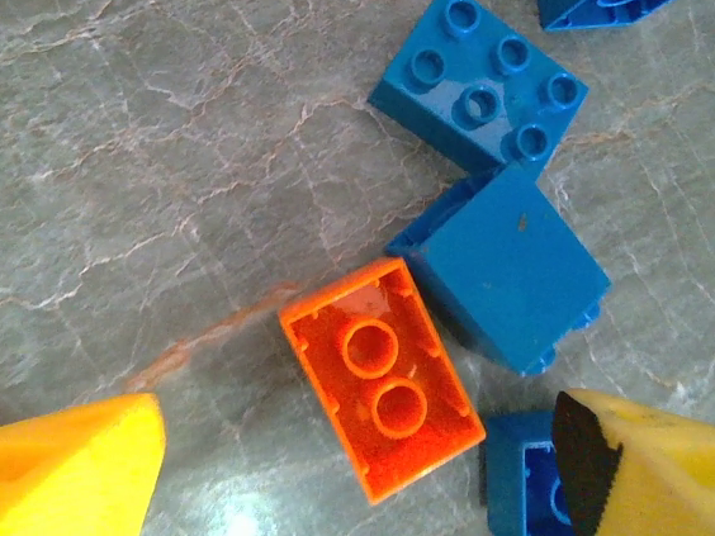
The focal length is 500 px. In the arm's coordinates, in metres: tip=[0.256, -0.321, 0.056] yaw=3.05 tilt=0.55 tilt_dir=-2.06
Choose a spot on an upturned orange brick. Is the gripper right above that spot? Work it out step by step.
Upturned orange brick: pixel (384, 390)
Going straight down, the gripper lands at: (330, 387)
Error right in the image ≈ 0.013 m
Error up in the image ≈ -0.001 m
Image right, in the arm's axes = (cos(yaw), sin(yaw)) = (cos(3.05), sin(3.05)) = (-0.996, 0.091)
Image up, in the arm's axes = (-sin(yaw), cos(yaw)) = (-0.091, -0.996)
Move = error right · image right + error up · image up = 0.013 · (-0.996, 0.091) + (-0.001) · (-0.091, -0.996) = (-0.013, 0.002) m
New position = tip + move = (0.256, -0.321) + (-0.013, 0.002) = (0.243, -0.319) m
Length of the move = √((-0.013)² + 0.002²) = 0.013 m
Lined up (within 0.02 m)? 0.013 < 0.02, so yes
